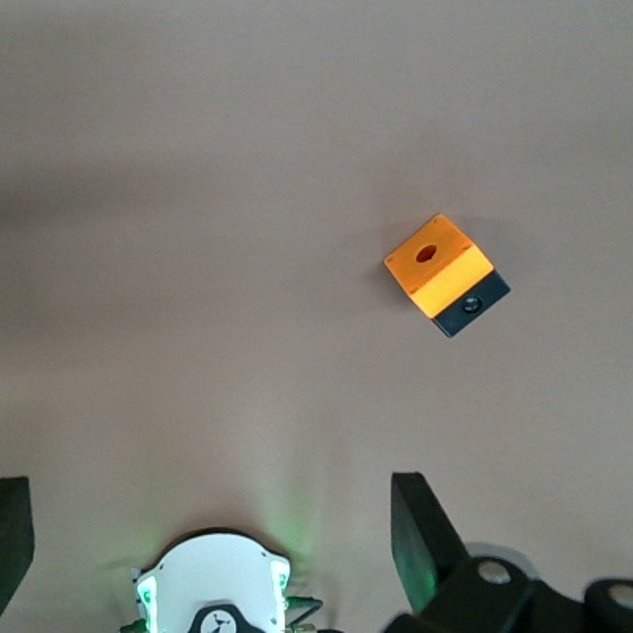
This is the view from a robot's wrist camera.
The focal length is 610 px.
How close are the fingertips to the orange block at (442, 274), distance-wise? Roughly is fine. 41 cm
